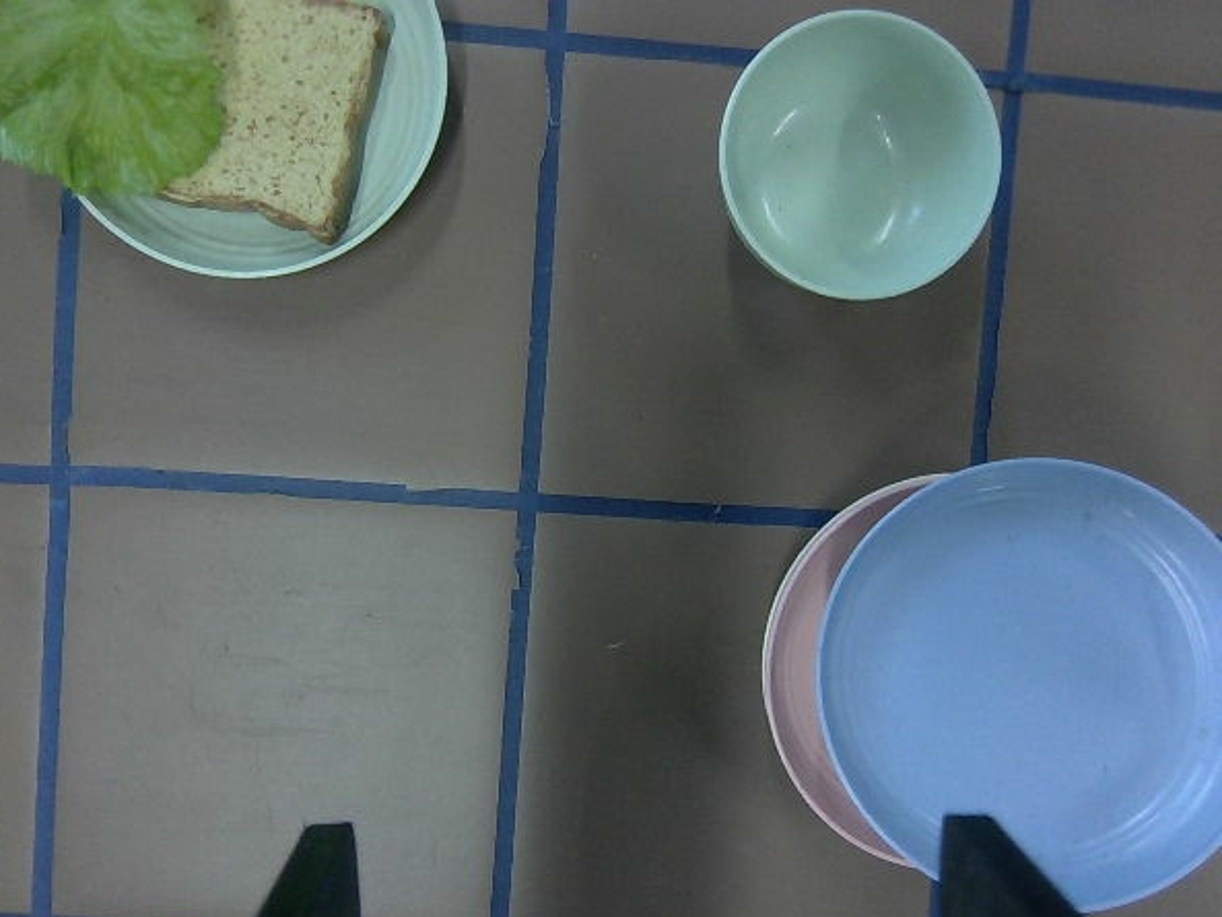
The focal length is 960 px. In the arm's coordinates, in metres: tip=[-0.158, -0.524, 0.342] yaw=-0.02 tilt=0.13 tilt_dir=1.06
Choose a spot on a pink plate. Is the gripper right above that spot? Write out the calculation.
Pink plate: at (806, 586)
Going straight down, the gripper lands at: (558, 605)
Gap right in the image ≈ 0.129 m
Gap up in the image ≈ 0.009 m
Image right, in the arm's axes = (cos(yaw), sin(yaw)) = (cos(-0.02), sin(-0.02)) = (1.000, -0.020)
Image up, in the arm's axes = (-sin(yaw), cos(yaw)) = (0.020, 1.000)
Move = gap right × image right + gap up × image up = 0.129 × (1.000, -0.020) + 0.009 × (0.020, 1.000) = (0.129, 0.006) m
New position = tip + move = (-0.158, -0.524) + (0.129, 0.006) = (-0.029, -0.518) m
Length of the move = √(0.129² + 0.006²) = 0.129 m
Lined up (within 0.02 m)? 0.129 ≥ 0.02, so no
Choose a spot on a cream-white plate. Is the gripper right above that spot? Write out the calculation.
Cream-white plate: at (207, 242)
Going straight down, the gripper lands at: (558, 605)
Gap right in the image ≈ -0.176 m
Gap up in the image ≈ 0.190 m
Image right, in the arm's axes = (cos(yaw), sin(yaw)) = (cos(-0.02), sin(-0.02)) = (1.000, -0.020)
Image up, in the arm's axes = (-sin(yaw), cos(yaw)) = (0.020, 1.000)
Move = gap right × image right + gap up × image up = -0.176 × (1.000, -0.020) + 0.190 × (0.020, 1.000) = (-0.172, 0.194) m
New position = tip + move = (-0.158, -0.524) + (-0.172, 0.194) = (-0.330, -0.330) m
Length of the move = √((-0.172)² + 0.194²) = 0.259 m
Lined up (within 0.02 m)? 0.259 ≥ 0.02, so no
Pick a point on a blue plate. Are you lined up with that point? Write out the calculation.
Blue plate: at (1023, 637)
Going straight down, the gripper lands at: (558, 605)
Gap right in the image ≈ 0.249 m
Gap up in the image ≈ -0.022 m
Image right, in the arm's axes = (cos(yaw), sin(yaw)) = (cos(-0.02), sin(-0.02)) = (1.000, -0.020)
Image up, in the arm's axes = (-sin(yaw), cos(yaw)) = (0.020, 1.000)
Move = gap right × image right + gap up × image up = 0.249 × (1.000, -0.020) + (-0.022) × (0.020, 1.000) = (0.249, -0.027) m
New position = tip + move = (-0.158, -0.524) + (0.249, -0.027) = (0.091, -0.551) m
Length of the move = √(0.249² + (-0.027)²) = 0.250 m
Lined up (within 0.02 m)? 0.250 ≥ 0.02, so no
